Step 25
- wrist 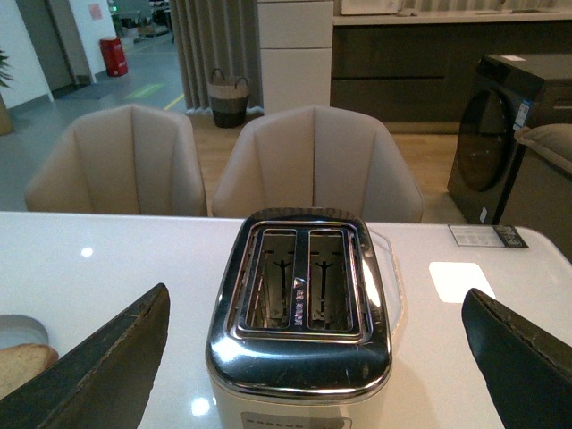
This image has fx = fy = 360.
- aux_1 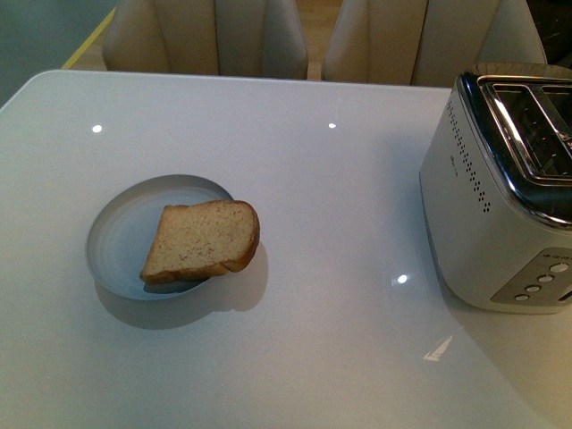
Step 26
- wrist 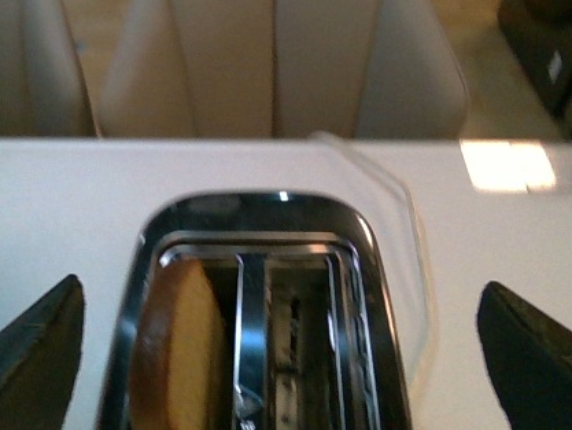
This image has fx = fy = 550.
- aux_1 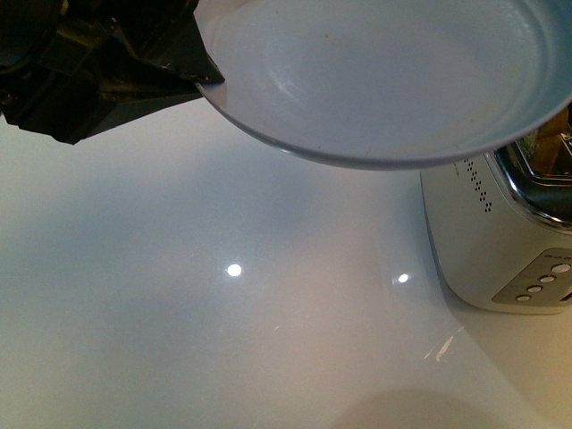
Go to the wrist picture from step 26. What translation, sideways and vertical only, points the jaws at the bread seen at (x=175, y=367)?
Correction is 3.6 centimetres to the left and 13.2 centimetres down.
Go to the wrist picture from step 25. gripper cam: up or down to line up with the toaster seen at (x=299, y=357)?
Down, in the image.
